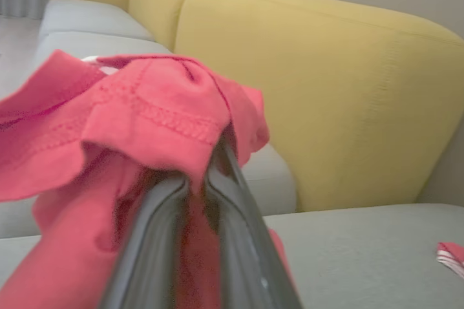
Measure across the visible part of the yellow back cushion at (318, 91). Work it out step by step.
True span ≈ 47.5 cm
Endpoints: (299, 203), (334, 0)
Apparent span = √((334 - 299)² + (203 - 0)²) = 206 px
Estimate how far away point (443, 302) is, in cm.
34.0
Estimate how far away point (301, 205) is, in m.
0.707
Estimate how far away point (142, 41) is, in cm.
143.6
